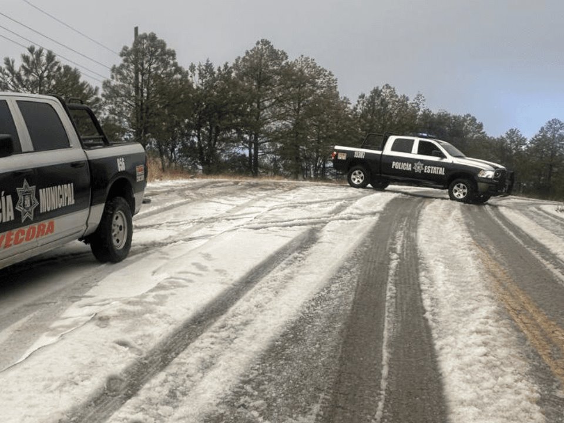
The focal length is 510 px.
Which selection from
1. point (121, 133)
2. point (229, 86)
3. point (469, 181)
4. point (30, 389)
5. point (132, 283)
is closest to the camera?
point (30, 389)

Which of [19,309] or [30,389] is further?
[19,309]

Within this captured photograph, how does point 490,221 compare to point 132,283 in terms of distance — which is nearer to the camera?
point 132,283

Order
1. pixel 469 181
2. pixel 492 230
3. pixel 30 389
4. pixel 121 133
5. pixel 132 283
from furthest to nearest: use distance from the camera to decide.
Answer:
pixel 121 133 → pixel 469 181 → pixel 492 230 → pixel 132 283 → pixel 30 389

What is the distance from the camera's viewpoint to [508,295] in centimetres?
510

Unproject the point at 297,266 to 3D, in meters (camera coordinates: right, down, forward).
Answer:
(0.17, 0.62, 5.82)

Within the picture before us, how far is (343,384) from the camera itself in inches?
123

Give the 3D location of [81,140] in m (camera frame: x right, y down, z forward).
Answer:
(-2.18, -0.78, 5.44)

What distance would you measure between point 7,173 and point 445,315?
378 centimetres

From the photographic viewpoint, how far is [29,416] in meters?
2.50

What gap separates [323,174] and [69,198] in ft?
187

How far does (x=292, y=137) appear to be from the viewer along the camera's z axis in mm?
53391

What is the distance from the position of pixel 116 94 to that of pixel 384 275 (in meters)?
44.3

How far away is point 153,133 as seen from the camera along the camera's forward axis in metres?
45.7

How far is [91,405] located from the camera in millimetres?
2664

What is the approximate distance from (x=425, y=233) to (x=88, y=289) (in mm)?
5756

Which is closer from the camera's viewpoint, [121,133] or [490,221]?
[490,221]

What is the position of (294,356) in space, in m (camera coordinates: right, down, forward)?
(0.08, 0.99, 3.48)

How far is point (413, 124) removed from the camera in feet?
201

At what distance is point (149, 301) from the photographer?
13.9ft

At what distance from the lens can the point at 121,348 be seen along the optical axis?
3327 mm

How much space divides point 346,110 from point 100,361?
190 ft

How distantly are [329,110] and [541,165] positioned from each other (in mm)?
41321
